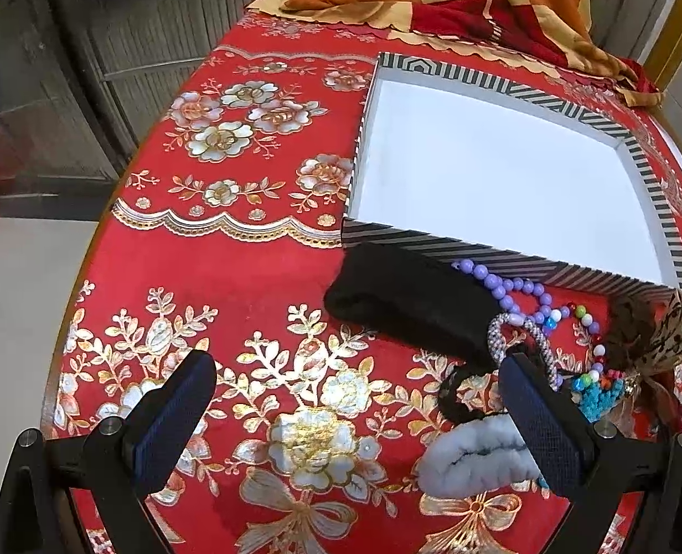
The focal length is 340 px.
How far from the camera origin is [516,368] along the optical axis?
0.096m

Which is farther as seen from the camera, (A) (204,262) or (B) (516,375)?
(A) (204,262)

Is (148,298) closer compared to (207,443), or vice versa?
(207,443)

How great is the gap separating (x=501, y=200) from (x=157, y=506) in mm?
342

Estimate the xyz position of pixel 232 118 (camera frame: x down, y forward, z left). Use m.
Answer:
(-0.154, 0.298, 0.109)

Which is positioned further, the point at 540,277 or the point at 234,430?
the point at 540,277

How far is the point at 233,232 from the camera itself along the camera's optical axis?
0.241 m

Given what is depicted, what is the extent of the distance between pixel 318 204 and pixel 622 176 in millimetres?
362

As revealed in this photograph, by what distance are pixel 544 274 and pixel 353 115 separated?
0.224m

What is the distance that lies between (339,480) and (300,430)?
38mm

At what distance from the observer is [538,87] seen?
364 millimetres

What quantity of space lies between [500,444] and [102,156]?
4.679 ft

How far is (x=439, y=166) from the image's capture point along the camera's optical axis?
0.891 feet

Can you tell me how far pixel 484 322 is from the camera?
7.46 inches

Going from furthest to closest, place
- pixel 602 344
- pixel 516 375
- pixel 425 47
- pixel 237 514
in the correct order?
pixel 425 47 > pixel 602 344 > pixel 237 514 > pixel 516 375

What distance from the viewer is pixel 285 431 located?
18.3 cm

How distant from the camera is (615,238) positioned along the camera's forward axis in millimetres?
250

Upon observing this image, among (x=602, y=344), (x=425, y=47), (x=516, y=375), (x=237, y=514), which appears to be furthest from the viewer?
(x=425, y=47)

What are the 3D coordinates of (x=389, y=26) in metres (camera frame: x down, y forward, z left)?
(-0.365, 0.396, -0.067)

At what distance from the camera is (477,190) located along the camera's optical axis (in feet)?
0.859

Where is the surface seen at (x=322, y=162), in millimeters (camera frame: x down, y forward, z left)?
(-95, 273, 16)

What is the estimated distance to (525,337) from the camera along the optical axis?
0.677 ft

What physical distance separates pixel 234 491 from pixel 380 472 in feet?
0.285
